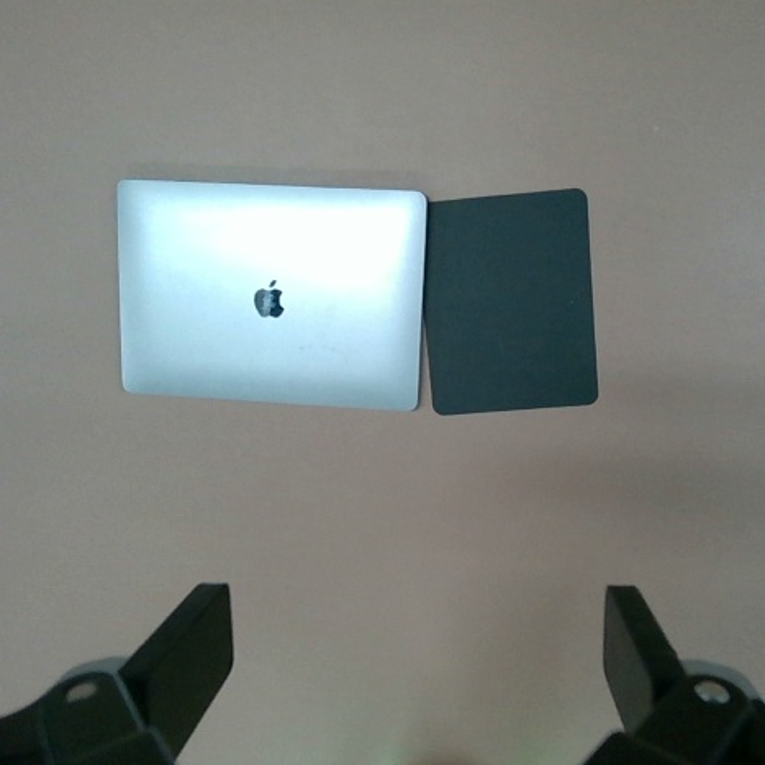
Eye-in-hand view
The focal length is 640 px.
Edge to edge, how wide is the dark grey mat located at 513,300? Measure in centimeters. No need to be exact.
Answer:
16
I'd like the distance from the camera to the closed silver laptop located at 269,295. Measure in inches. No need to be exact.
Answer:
24
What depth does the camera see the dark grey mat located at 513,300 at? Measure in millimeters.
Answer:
615
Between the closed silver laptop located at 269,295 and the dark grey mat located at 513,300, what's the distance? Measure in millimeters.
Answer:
238
